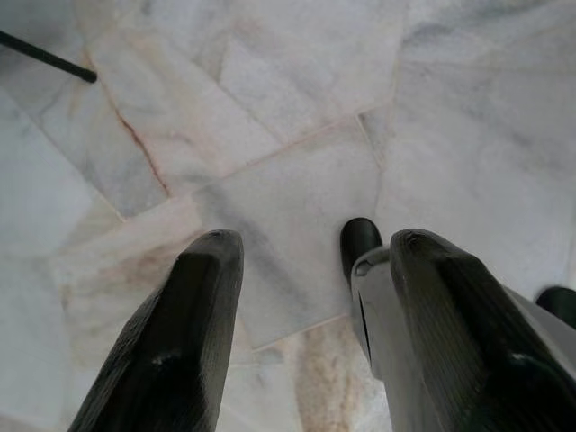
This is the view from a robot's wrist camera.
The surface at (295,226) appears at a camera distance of 65.1 cm.
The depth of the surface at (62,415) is 67.9 cm.
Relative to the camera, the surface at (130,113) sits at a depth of 73.0 cm.
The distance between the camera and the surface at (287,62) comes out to 68.6 cm.
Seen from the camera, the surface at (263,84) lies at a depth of 68.8 cm.
